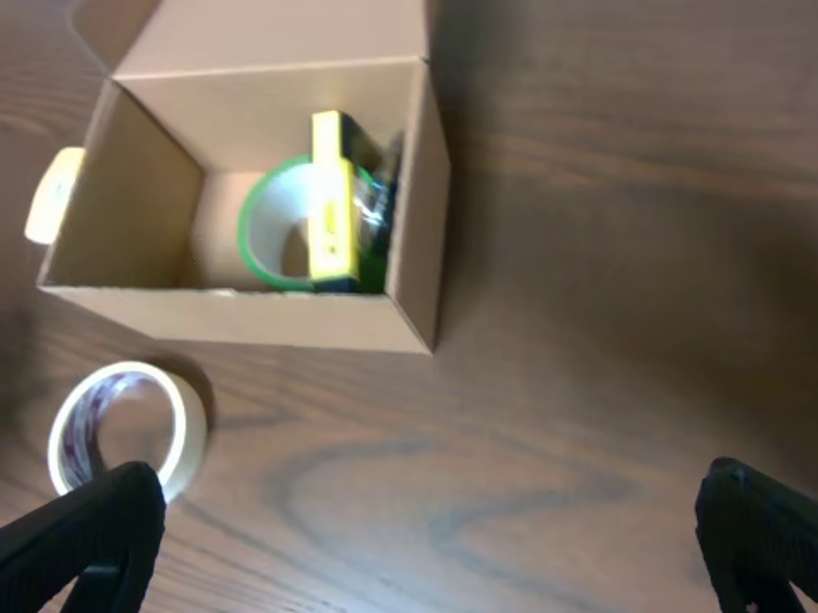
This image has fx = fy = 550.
In standard image coordinates, is the x value of the green roll seen at <273, 230> greater than half the image width?

No

Moving the green roll seen at <273, 230> the least distance sideways to touch a side border, which border, right or left, would it touch?

Left

